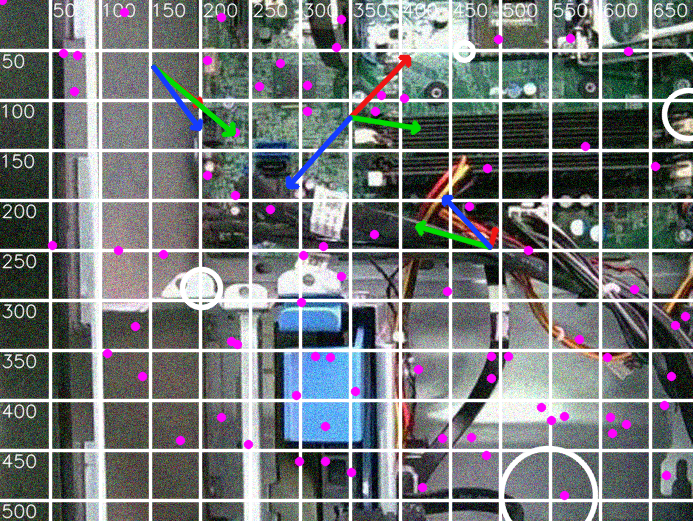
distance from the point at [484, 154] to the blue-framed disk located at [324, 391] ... 17.4 centimeters
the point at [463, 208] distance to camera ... 29.5 centimeters
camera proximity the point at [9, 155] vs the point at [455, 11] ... The point at [9, 155]
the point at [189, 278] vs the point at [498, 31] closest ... The point at [189, 278]
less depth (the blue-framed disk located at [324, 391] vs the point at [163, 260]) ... The blue-framed disk located at [324, 391]
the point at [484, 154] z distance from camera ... 29.8 centimeters
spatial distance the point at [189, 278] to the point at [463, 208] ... 16.2 centimeters
